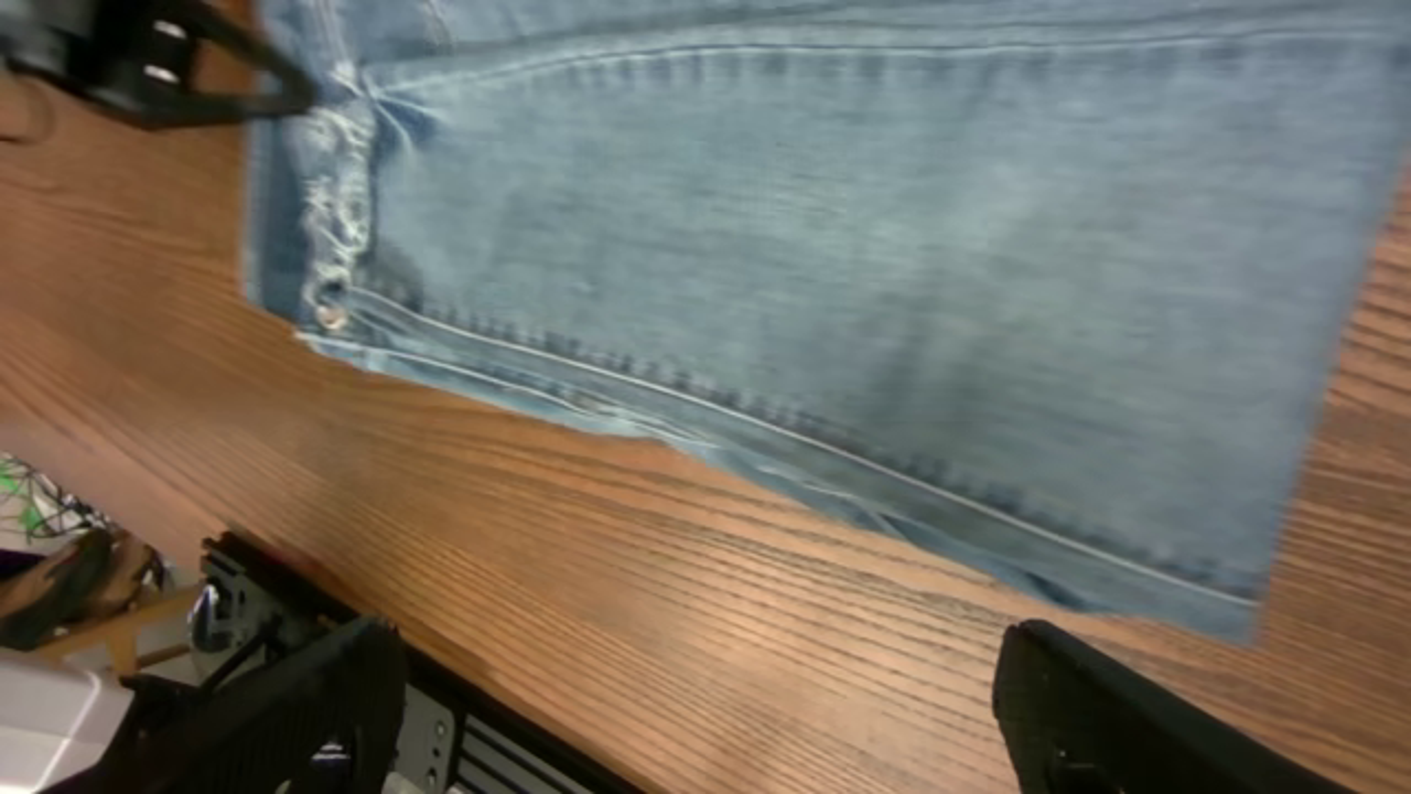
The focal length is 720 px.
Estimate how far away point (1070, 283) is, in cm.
27.2
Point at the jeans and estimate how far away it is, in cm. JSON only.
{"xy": [909, 250], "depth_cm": 29.4}
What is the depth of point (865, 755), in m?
0.342
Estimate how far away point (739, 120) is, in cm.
31.5
